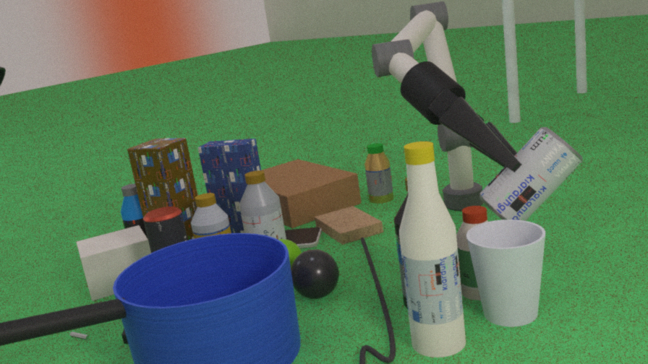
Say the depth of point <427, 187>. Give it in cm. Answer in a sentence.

The camera sees point <427, 187> at a depth of 66.5 cm.

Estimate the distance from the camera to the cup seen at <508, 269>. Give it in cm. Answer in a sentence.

The z-distance from the camera to the cup seen at <508, 269> is 71.2 cm.

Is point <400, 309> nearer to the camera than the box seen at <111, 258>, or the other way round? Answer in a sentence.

In the depth comparison of the box seen at <111, 258> and point <400, 309>, the closer one is point <400, 309>.

